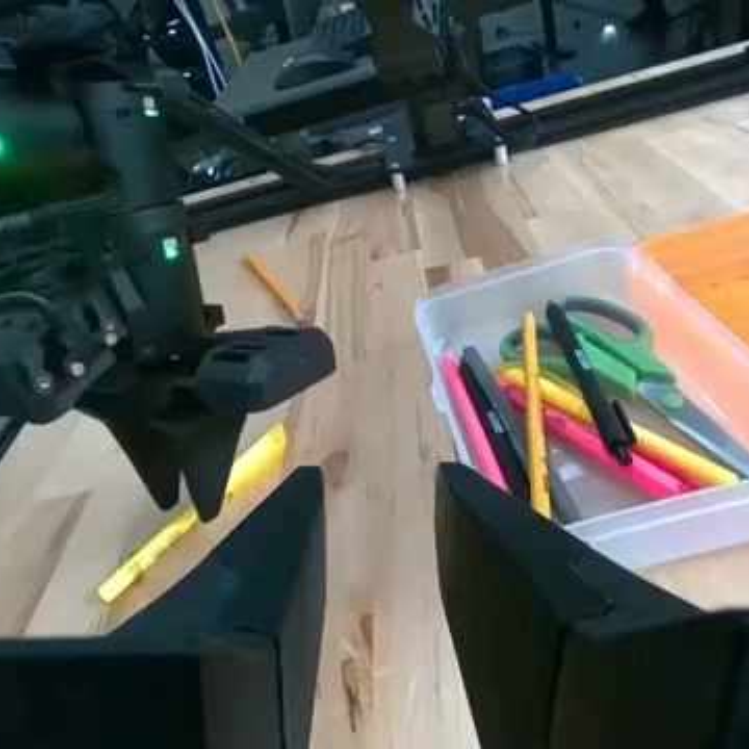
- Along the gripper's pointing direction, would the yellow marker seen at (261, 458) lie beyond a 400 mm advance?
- nope
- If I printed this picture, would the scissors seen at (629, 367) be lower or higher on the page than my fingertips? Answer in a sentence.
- In the picture, the scissors seen at (629, 367) appears higher than the fingertips.
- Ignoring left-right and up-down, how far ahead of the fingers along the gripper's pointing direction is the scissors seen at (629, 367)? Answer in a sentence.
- Measured along the approach axis, the fingertips are short of the scissors seen at (629, 367) by 228 mm.
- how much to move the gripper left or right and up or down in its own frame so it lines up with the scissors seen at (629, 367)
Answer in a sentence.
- The alignment correction needed for the scissors seen at (629, 367) in the tool frame is 150 mm to the right and 61 mm down.
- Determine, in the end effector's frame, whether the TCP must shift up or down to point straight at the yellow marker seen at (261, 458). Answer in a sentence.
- For pointing at the yellow marker seen at (261, 458), the required vertical shift in the gripper's own frame is down.
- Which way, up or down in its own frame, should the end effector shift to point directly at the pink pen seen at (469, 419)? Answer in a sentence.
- For pointing at the pink pen seen at (469, 419), the required vertical shift in the tool frame is down.
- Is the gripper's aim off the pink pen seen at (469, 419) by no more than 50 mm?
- nope
